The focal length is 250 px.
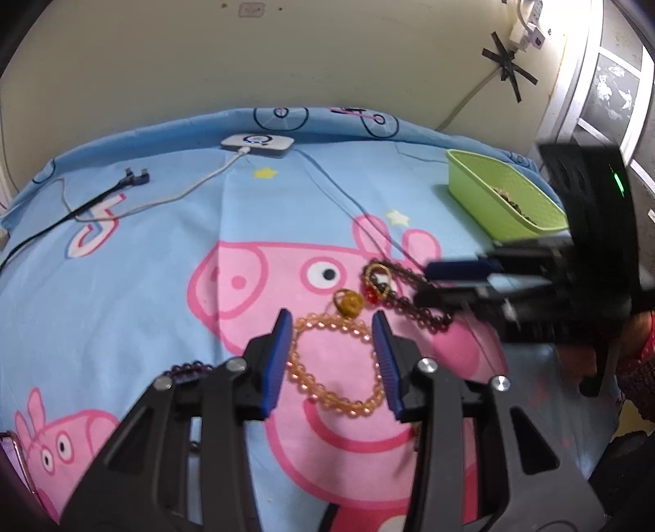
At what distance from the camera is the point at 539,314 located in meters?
0.089

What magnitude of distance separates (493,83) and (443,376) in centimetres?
59.0

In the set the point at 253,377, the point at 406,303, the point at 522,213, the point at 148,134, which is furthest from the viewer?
the point at 522,213

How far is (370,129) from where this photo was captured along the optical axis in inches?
13.99

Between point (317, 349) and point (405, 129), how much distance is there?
37.6 centimetres

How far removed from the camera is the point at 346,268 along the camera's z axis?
0.193 m

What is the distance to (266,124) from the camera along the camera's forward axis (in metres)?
0.320

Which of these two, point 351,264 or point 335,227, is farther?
point 335,227

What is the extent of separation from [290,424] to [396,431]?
0.060 meters

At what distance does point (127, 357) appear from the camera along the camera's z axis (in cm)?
11.3

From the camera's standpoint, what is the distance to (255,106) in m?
0.314

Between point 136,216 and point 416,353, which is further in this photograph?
point 136,216

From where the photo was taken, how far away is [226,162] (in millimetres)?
274

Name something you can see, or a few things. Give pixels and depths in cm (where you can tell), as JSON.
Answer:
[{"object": "amber bead bracelet", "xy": [371, 403]}, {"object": "gold ring", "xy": [349, 303]}, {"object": "green tray", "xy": [471, 180], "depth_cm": 25.4}, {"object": "dark brown bead bracelet", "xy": [410, 308]}, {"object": "white charger box", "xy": [258, 145], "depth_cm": 29.8}, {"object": "purple bracelet", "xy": [188, 367]}]

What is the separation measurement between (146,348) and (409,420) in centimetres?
15.3

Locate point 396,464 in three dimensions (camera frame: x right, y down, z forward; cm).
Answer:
(3.6, 11.3, 10.3)

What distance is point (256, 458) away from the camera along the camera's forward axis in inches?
3.78

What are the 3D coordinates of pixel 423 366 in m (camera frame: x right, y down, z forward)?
(0.031, 0.036, 0.075)
